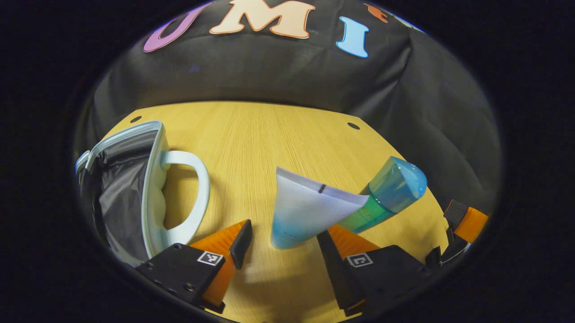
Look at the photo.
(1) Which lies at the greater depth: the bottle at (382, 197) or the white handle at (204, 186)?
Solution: The white handle is further away.
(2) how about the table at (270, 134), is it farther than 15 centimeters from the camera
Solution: Yes.
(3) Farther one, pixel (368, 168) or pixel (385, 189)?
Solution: I think pixel (368, 168).
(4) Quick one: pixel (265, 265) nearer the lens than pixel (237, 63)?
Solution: Yes.
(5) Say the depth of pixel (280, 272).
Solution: Estimated at 11.1 centimeters.
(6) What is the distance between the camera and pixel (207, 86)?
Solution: The depth is 38.1 centimeters.
